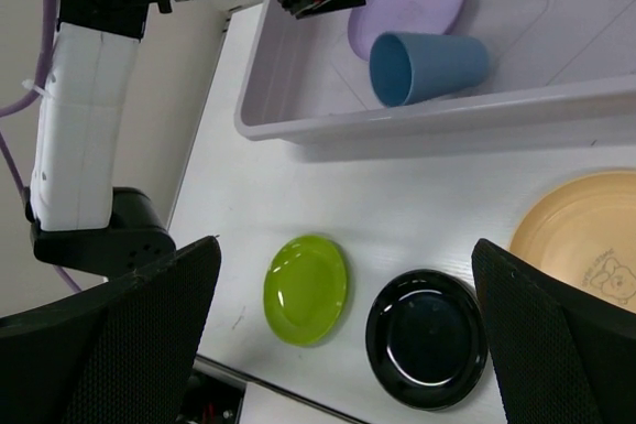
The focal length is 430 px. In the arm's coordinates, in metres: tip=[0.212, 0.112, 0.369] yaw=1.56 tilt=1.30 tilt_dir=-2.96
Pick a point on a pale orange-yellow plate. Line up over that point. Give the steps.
Pale orange-yellow plate: pixel (620, 235)
Spot straight below the gripper: (564, 320)
Error right in the image ≈ 0.062 m
Error up in the image ≈ 0.076 m
Image right, in the arm's axes = (cos(yaw), sin(yaw)) = (cos(1.56), sin(1.56)) = (0.011, 1.000)
Image up, in the arm's axes = (-sin(yaw), cos(yaw)) = (-1.000, 0.011)
Move = error right × image right + error up × image up = 0.062 × (0.011, 1.000) + 0.076 × (-1.000, 0.011) = (-0.075, 0.063) m
New position = tip + move = (0.212, 0.112) + (-0.075, 0.063) = (0.137, 0.175) m
Length of the move = √((-0.075)² + 0.063²) = 0.098 m
Lined up before moving (within 0.02 m)? 0.098 ≥ 0.02, so no
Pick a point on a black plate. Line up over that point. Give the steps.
Black plate: pixel (426, 341)
Spot straight below the gripper: (564, 320)
Error right in the image ≈ -0.148 m
Error up in the image ≈ -0.018 m
Image right, in the arm's axes = (cos(yaw), sin(yaw)) = (cos(1.56), sin(1.56)) = (0.011, 1.000)
Image up, in the arm's axes = (-sin(yaw), cos(yaw)) = (-1.000, 0.011)
Move = error right × image right + error up × image up = -0.148 × (0.011, 1.000) + (-0.018) × (-1.000, 0.011) = (0.016, -0.148) m
New position = tip + move = (0.212, 0.112) + (0.016, -0.148) = (0.228, -0.036) m
Length of the move = √(0.016² + (-0.148)²) = 0.149 m
Lined up before moving (within 0.02 m)? 0.149 ≥ 0.02, so no
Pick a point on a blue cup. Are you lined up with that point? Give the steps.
Blue cup: pixel (414, 67)
Spot straight below the gripper: (564, 320)
Error right in the image ≈ -0.096 m
Error up in the image ≈ 0.270 m
Image right, in the arm's axes = (cos(yaw), sin(yaw)) = (cos(1.56), sin(1.56)) = (0.011, 1.000)
Image up, in the arm's axes = (-sin(yaw), cos(yaw)) = (-1.000, 0.011)
Move = error right × image right + error up × image up = -0.096 × (0.011, 1.000) + 0.270 × (-1.000, 0.011) = (-0.271, -0.093) m
New position = tip + move = (0.212, 0.112) + (-0.271, -0.093) = (-0.059, 0.019) m
Length of the move = √((-0.271)² + (-0.093)²) = 0.287 m
Lined up (within 0.02 m)? 0.287 ≥ 0.02, so no
